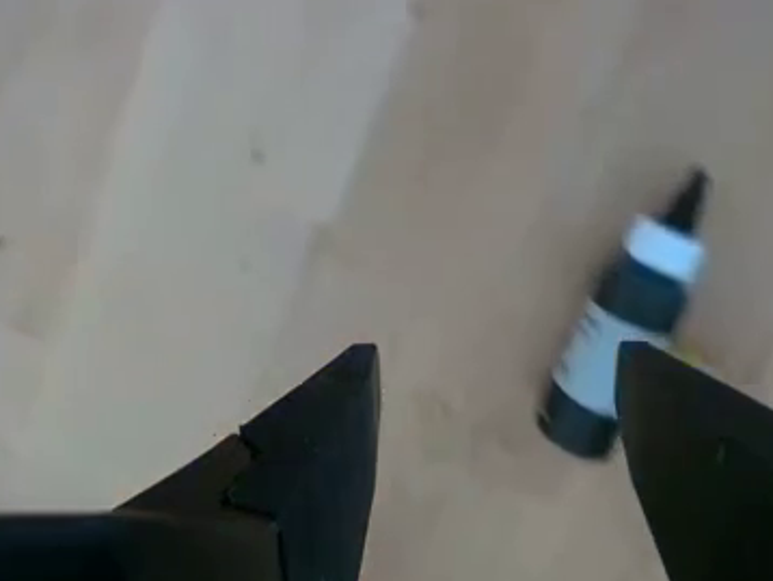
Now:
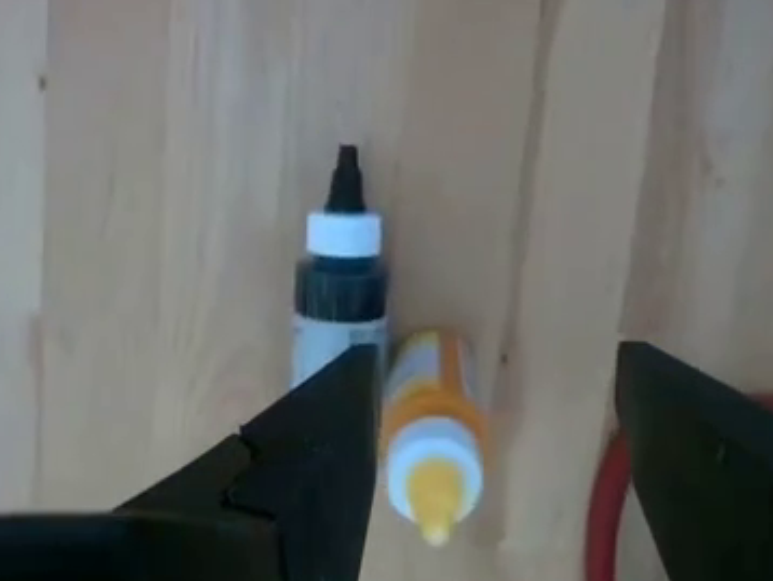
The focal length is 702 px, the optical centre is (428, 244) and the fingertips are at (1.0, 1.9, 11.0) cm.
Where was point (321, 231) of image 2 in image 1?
[644, 239]
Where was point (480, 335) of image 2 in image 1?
[724, 361]
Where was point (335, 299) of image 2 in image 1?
[639, 303]
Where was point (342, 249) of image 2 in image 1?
[659, 261]
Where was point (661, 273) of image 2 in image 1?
out of view
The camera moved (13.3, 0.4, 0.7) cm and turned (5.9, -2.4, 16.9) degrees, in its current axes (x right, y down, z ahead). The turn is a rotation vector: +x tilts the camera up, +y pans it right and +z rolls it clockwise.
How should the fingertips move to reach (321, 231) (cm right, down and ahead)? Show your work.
Match in image 1: (644, 239)
Lens distortion: small
Corrected for the turn = (644, 239) rotated by (-5.9, 2.4, -16.9) degrees = (676, 243)
Shift in x = 676 - 321 = 355 px
Pixels from centre = 676 - 428 = 248 px
Depth = (focal length * move right - pixels from centre * move ahead) / shift = (702 * 13.3 - 248 * 0.7) / 355 = (9336.6 - 173.6) / 355 = 9163 / 355 = 25.8 cm
Right of the camera = (x - centre x) * depth / focal length = (321 - 428) * 25.8 / 702 = -3.9 cm
Down from the camera = (y - centre y) * depth / focal length = (231 - 244) * 25.8 / 702 = -0.5 cm
From the fingertips = (right, down, depth) - fingertips = (-3.9, -0.5, 25.8) - (1.0, 1.9, 11.0) = (-4.9, -2.4, 14.8) cm
Is that point where the fingertips would close? no
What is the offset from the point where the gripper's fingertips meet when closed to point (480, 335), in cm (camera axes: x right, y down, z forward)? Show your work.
Match in image 1: (724, 361)
Lens distortion: small
Corrected for the turn = (724, 361) rotated by (-5.9, 2.4, -16.9) degrees = (797, 339)
Shift in x = 797 - 480 = 317 px
Pixels from centre = 797 - 428 = 369 px
Depth = (focal length * move right - pixels from centre * move ahead) / shift = (702 * 13.3 - 369 * 0.7) / 317 = (9336.6 - 258.3) / 317 = 9078.3 / 317 = 28.6 cm
Right of the camera = (x - centre x) * depth / focal length = (480 - 428) * 28.6 / 702 = 2.1 cm
Down from the camera = (y - centre y) * depth / focal length = (335 - 244) * 28.6 / 702 = 3.7 cm
From the fingertips = (right, down, depth) - fingertips = (2.1, 3.7, 28.6) - (1.0, 1.9, 11.0) = (1.1, 1.8, 17.6) cm
Is that point where the fingertips would close? no
